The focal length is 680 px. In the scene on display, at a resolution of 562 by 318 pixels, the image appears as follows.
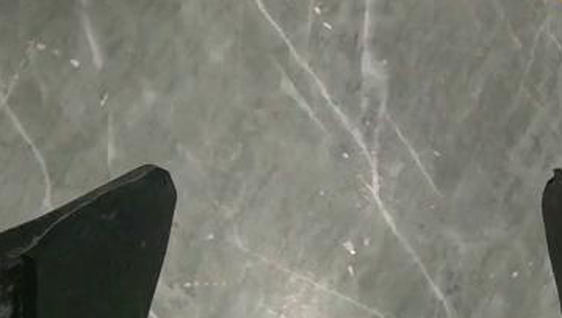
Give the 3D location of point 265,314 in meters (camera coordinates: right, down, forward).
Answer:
(-0.007, 0.080, 0.364)

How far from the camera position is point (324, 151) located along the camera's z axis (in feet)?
1.149

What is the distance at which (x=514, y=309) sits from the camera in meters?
0.387

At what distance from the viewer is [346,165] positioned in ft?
1.160

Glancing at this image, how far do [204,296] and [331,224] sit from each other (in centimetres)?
7.3

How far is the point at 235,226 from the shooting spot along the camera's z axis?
0.352 metres

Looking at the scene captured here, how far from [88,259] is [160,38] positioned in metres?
0.225

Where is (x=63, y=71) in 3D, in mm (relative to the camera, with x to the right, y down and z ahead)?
(-98, -41, 324)

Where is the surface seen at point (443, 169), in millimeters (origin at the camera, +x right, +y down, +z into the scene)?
(89, 6, 362)

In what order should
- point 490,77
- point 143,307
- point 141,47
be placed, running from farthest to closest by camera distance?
point 490,77, point 141,47, point 143,307

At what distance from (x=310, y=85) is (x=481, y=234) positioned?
130 millimetres

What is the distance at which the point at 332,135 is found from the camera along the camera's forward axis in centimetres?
34.9

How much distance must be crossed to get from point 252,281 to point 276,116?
0.086 meters

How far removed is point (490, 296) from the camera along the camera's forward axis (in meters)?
0.383

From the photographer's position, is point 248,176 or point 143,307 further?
point 248,176

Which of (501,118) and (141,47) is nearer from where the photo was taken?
(141,47)

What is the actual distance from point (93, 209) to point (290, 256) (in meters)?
0.246

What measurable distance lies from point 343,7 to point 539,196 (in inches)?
6.19

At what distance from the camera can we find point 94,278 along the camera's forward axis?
0.384 feet

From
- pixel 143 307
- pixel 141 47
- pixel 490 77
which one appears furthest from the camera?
pixel 490 77

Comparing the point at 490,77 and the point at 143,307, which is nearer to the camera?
the point at 143,307

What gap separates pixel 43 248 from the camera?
102mm

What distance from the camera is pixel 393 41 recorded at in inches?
13.50
